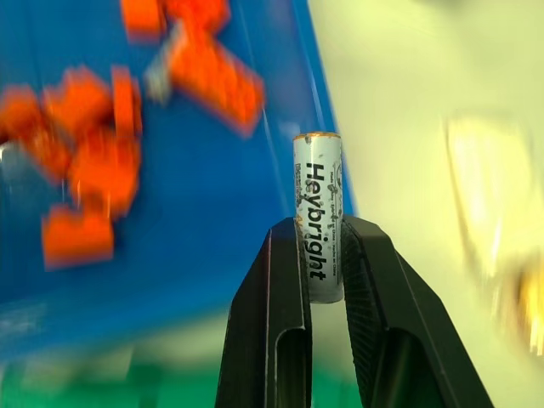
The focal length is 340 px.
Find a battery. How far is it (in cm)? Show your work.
Location: (317, 217)
Opposite edges: (317, 132), (321, 302)
Apparent size = √((321 - 317)² + (302 - 132)²) = 170 px
Actual size ≈ 4.4 cm
Distance = focal length × actual size / apparent size = 340 × 4.4 / 170 = 8.8 cm
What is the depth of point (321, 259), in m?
0.087
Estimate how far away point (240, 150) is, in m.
0.210
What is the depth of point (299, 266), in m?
0.070
